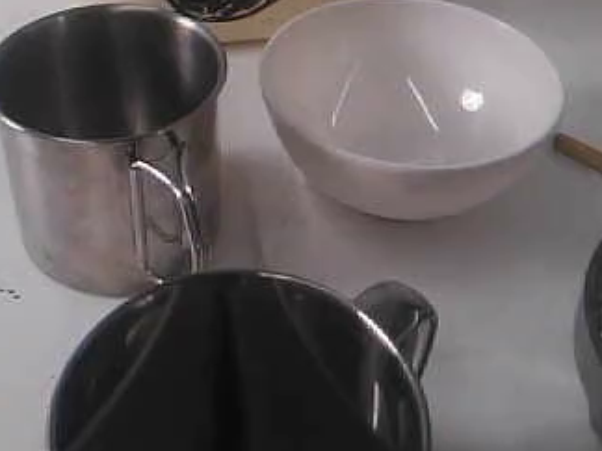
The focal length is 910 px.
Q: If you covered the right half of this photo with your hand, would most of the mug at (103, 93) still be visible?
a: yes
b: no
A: a
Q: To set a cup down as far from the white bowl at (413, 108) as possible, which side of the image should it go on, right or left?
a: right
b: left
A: b
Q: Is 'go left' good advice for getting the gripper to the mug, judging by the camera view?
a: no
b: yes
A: b
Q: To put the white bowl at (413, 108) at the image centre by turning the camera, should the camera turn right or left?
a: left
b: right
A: b
